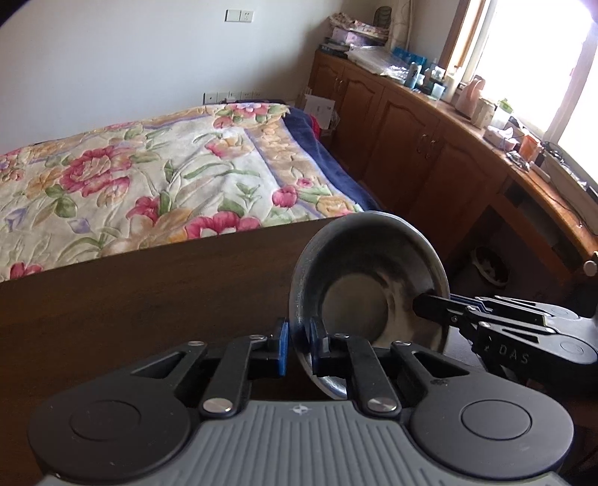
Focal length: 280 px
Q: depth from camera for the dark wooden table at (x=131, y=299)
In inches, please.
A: Approximately 7.3in.
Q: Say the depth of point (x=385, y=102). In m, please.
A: Approximately 1.189m.
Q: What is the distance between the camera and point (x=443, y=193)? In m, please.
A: Approximately 1.059m.
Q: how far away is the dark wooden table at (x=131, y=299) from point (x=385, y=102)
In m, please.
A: Approximately 1.406m.
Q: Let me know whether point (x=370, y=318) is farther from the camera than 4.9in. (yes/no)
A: Yes.
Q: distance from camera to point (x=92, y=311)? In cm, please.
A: Approximately 16.9cm.
